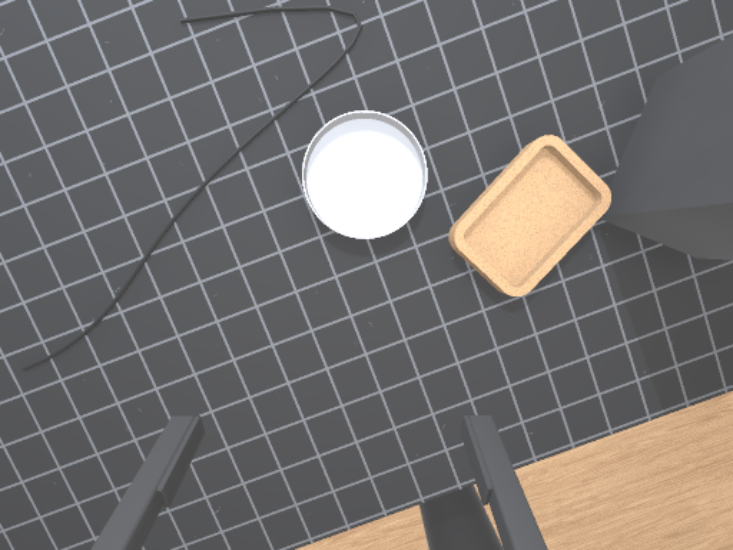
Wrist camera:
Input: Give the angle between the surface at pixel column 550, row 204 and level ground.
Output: About 0 deg.
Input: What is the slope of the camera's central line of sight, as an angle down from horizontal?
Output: About 84 deg.
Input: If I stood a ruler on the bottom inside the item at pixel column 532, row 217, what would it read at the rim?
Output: About 10 millimeters.
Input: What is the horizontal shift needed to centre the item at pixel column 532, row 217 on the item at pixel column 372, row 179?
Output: About 143 millimeters.
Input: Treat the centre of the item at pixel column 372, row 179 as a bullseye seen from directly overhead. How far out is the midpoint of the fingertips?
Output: About 124 millimeters.
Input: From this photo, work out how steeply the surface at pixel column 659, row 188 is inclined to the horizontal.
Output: About 90 deg.
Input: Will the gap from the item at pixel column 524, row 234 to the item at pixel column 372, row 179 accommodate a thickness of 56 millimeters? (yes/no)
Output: No.
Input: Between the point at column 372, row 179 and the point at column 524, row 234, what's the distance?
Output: About 139 millimeters.
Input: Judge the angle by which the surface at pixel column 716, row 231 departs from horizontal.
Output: About 90 deg.
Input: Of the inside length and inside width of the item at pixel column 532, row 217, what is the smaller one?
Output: About 68 millimeters.
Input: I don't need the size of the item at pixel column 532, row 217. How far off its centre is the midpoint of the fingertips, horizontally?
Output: About 178 millimeters.
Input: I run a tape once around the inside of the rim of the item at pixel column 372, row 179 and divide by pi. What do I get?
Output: About 100 millimeters.
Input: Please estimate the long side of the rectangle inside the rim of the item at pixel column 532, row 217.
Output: About 105 millimeters.
